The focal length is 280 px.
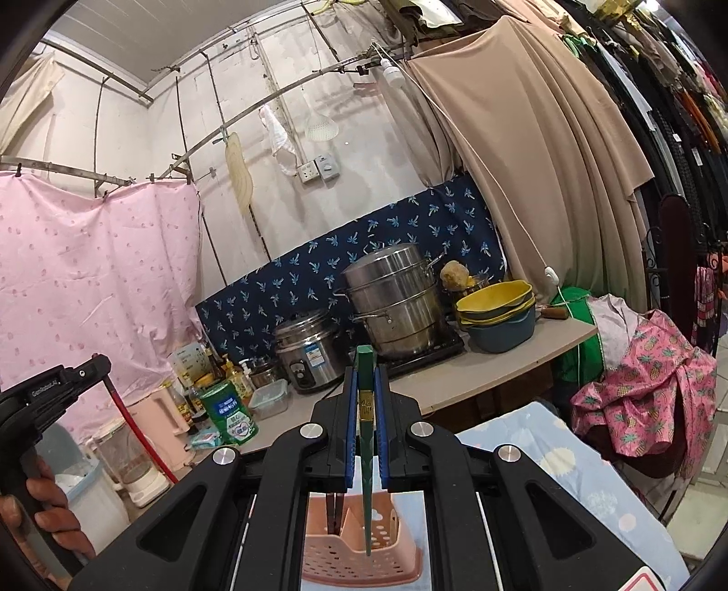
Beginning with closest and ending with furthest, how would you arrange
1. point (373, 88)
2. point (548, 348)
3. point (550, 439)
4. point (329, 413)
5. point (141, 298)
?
point (329, 413), point (550, 439), point (548, 348), point (141, 298), point (373, 88)

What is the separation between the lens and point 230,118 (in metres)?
1.182

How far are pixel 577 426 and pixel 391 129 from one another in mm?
1452

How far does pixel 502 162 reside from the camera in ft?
2.917

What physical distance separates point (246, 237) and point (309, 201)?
365 millimetres

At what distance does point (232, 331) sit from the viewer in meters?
1.277

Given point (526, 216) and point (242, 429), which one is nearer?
point (242, 429)

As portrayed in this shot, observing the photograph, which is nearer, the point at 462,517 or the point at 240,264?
the point at 462,517

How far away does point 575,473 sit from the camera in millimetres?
269

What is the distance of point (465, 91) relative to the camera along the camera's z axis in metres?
0.857

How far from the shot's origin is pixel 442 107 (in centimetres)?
90.3

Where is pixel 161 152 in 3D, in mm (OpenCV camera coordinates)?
(-1267, -951, 1205)

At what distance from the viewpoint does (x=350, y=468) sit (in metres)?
0.066

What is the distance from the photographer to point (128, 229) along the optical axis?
2.881 ft

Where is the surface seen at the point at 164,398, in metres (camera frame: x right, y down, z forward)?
(-0.579, 0.269, 0.627)

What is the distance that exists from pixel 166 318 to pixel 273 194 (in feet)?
2.536

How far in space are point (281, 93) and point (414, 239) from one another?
923mm
